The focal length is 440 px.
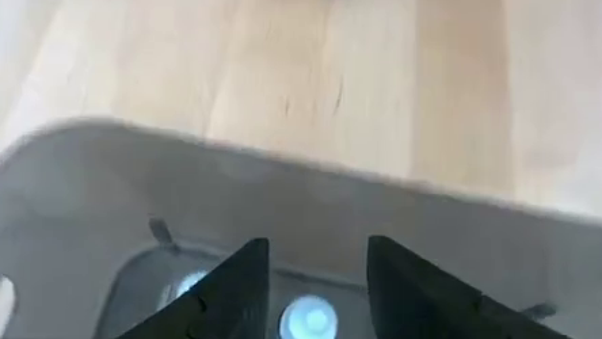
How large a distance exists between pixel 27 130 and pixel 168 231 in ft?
0.291

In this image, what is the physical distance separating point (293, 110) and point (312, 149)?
2.3 centimetres

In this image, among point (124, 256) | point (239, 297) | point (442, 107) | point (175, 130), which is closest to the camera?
point (239, 297)

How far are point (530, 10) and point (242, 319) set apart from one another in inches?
10.32

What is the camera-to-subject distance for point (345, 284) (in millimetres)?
179

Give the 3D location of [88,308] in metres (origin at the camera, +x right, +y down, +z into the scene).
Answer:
(-0.079, 0.052, 0.156)

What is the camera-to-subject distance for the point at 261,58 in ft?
0.736

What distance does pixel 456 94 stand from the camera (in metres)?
0.229

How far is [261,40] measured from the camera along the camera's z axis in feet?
0.752

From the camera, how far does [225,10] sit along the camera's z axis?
0.235 meters

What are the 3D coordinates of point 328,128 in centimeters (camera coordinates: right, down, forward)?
(1.3, -2.0, 21.2)

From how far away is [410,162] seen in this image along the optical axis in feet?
0.687

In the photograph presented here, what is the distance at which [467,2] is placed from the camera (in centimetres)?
25.6

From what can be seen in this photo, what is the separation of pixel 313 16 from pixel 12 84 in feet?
0.511

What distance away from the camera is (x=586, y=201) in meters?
0.212

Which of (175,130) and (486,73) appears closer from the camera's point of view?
(175,130)

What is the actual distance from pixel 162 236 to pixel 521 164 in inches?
6.63

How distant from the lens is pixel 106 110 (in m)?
0.201

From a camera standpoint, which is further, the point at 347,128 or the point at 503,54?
the point at 503,54

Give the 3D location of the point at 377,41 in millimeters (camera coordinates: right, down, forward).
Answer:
(40, -67, 237)

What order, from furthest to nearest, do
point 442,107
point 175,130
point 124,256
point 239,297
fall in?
point 442,107
point 175,130
point 124,256
point 239,297

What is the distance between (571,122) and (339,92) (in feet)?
0.385

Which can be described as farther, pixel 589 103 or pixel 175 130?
pixel 589 103
